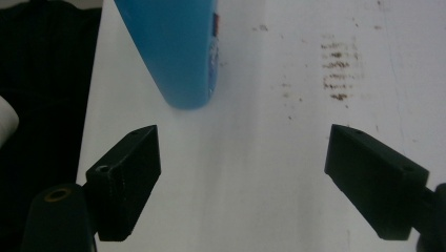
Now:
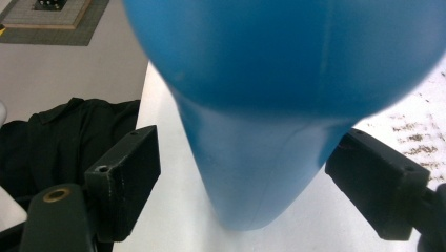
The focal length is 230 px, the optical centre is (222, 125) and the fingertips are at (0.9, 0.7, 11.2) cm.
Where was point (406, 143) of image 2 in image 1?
[328, 58]
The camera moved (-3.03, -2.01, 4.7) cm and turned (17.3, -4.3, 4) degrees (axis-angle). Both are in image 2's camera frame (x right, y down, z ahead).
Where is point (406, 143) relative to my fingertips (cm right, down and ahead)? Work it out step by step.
In image 1: (328, 58)
Lens distortion: small
With the camera's turn undone = (328, 58) rotated by (-17.3, 4.3, -4) degrees = (342, 120)
Parallax in x = 342 - 406 = -64 px
Pixels from centre = 342 - 222 = 120 px
Depth = (focal length · move right - pixels from centre · move ahead) / parallax = (230 · (-3.03) - 120 · 4.7) / (-64) = (-696.9 - 564) / (-64) = -1260.9 / (-64) = 19.7 cm
Right of the camera ≈ 16.0 cm
Down from the camera ≈ 1.5 cm
Offset = (right, down, depth) - fingertips = (16.0, 1.5, 19.7) - (0.9, 0.7, 11.2) = (15.1, 0.8, 8.5) cm
Between the fingers? no
